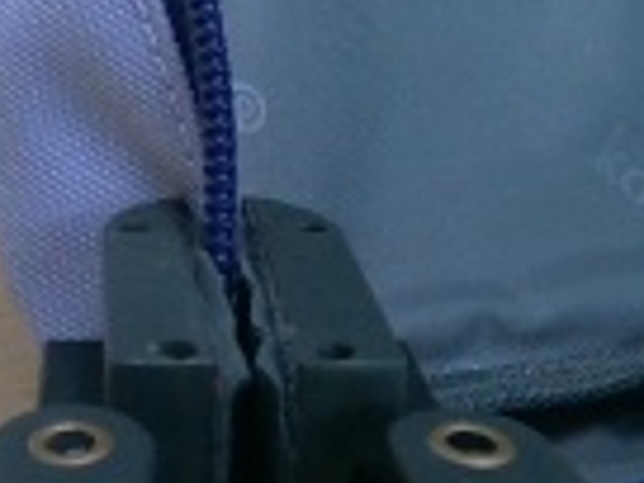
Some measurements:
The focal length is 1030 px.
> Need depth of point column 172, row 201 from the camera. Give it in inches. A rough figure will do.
4 in
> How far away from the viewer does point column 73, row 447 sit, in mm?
75 mm
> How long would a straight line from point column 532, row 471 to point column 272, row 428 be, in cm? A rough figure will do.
2 cm
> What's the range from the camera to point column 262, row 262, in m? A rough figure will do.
0.10 m
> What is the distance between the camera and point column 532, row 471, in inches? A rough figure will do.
3 in
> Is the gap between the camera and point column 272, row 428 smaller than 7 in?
yes
